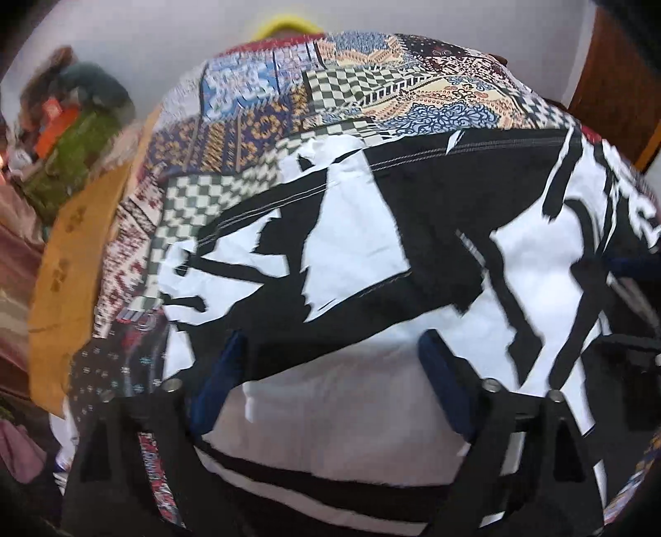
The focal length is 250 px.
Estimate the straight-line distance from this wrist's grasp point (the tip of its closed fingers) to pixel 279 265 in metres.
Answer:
0.045

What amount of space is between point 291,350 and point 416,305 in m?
0.061

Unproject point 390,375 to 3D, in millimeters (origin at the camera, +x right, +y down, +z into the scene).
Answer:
(25, 47, 101)

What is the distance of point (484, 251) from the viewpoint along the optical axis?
11.0 centimetres

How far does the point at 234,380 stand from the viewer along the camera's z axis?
9.4cm

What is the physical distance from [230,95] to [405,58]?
320 mm

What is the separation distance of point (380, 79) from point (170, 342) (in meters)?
0.412

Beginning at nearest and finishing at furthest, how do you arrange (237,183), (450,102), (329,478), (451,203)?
1. (329,478)
2. (451,203)
3. (450,102)
4. (237,183)

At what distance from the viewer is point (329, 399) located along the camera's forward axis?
4.07 inches

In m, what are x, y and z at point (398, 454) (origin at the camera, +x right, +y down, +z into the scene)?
(0.028, 0.080, 0.084)

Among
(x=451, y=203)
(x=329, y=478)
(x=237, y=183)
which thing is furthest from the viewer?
(x=237, y=183)

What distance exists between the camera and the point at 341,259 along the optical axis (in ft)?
0.407

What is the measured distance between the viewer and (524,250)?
0.345 feet

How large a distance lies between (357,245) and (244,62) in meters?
0.448

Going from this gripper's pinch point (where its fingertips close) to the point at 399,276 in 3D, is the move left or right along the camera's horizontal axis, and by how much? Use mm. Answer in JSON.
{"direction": "right", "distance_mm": 32}

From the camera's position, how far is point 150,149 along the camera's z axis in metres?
0.297

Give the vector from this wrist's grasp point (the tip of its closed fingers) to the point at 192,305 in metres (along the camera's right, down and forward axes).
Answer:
(-0.085, -0.011, 0.007)

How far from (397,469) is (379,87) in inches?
15.02

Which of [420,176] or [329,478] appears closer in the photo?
[329,478]

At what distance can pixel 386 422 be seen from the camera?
93 mm

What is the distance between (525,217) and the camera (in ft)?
0.362

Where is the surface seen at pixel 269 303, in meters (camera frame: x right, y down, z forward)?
(-0.031, 0.019, 0.124)

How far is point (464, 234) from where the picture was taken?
4.53 inches

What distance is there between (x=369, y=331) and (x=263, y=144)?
0.292 m

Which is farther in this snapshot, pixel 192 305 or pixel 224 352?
pixel 192 305

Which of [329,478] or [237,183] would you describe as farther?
[237,183]

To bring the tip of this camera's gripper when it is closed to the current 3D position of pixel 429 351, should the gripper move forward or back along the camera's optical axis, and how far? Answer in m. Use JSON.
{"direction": "back", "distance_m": 0.037}
